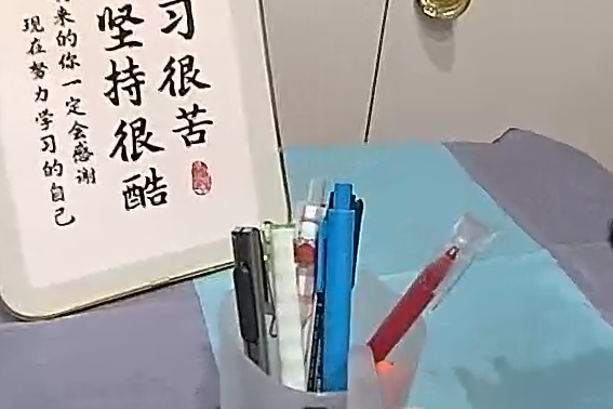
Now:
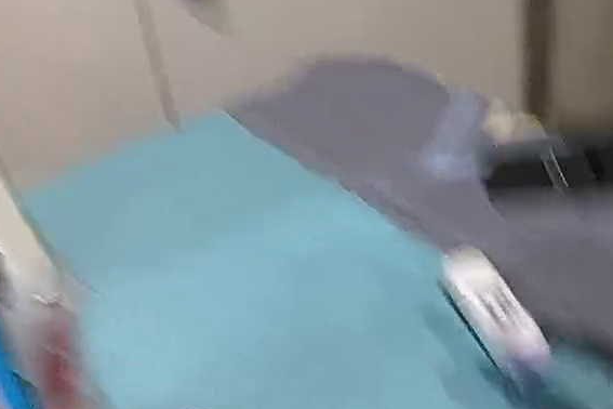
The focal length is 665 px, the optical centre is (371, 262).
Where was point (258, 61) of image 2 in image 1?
[460, 106]
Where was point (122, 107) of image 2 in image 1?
[330, 99]
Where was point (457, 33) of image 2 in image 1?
out of view
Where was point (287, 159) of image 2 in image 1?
[501, 210]
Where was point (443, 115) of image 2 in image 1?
out of view
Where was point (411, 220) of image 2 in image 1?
[603, 302]
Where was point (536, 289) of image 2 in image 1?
out of view
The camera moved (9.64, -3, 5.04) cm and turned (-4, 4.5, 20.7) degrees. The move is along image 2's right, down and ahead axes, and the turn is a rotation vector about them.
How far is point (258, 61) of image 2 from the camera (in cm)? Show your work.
Same point in image 1: (460, 106)
Lens distortion: too large to triangulate
Estimated depth ≈ 74.9 cm
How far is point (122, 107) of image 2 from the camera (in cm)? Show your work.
Same point in image 1: (330, 99)
Lens distortion: too large to triangulate
Estimated depth ≈ 68.3 cm
